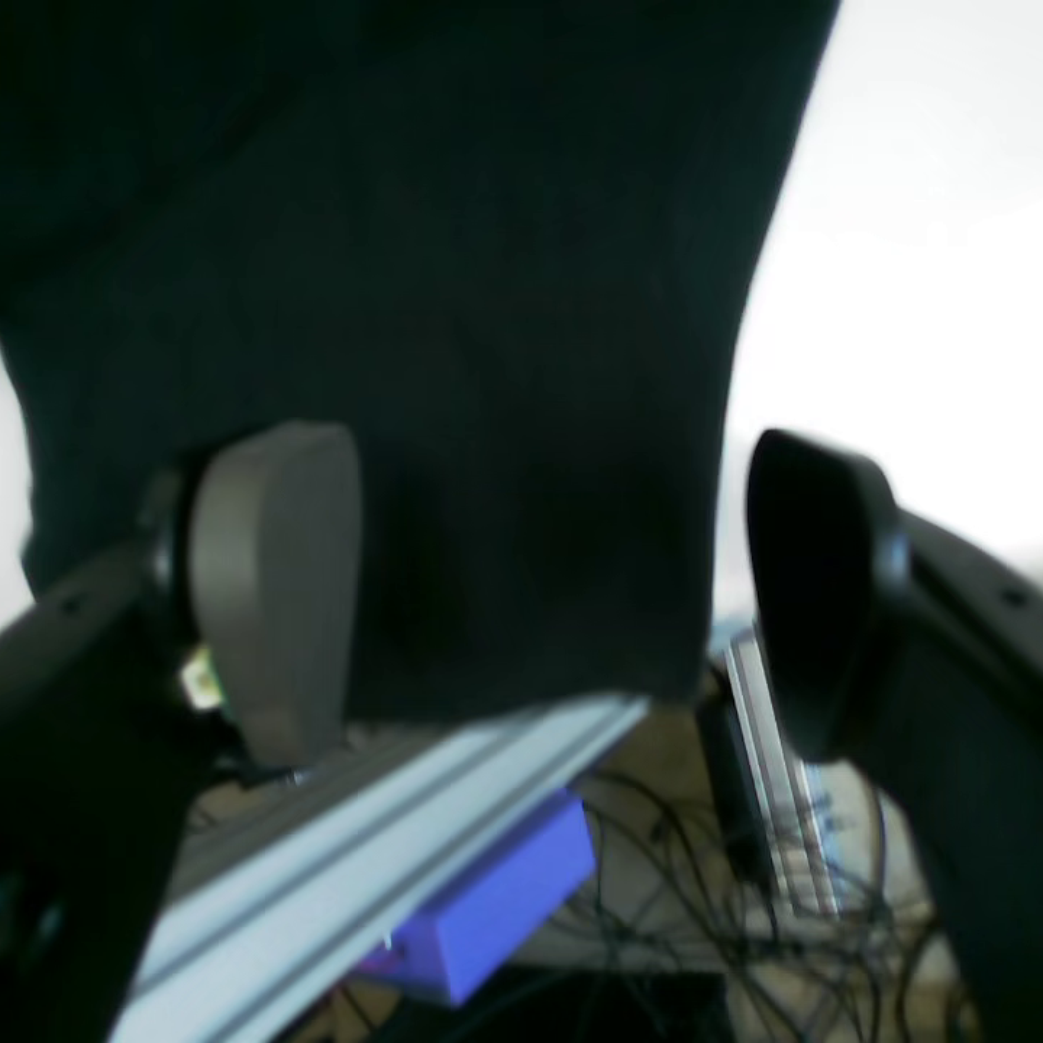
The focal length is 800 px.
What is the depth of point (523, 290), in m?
0.203
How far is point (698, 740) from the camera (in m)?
0.940
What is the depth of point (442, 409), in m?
0.213
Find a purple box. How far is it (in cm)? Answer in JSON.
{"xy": [488, 910], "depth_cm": 34.9}
